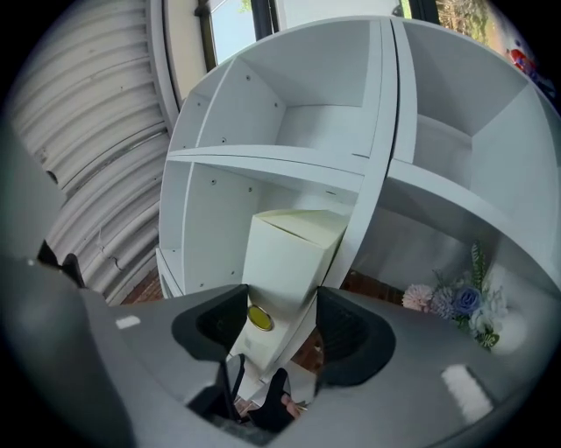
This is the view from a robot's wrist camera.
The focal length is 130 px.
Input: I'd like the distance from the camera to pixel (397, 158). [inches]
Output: about 3.0 in
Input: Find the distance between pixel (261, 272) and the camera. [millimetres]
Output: about 91 mm
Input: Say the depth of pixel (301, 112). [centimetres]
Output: about 34.5 cm
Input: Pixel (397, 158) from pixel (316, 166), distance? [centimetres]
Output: about 6.7 cm
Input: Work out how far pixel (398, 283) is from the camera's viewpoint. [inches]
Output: about 23.5 in
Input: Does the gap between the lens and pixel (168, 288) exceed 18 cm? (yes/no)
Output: yes
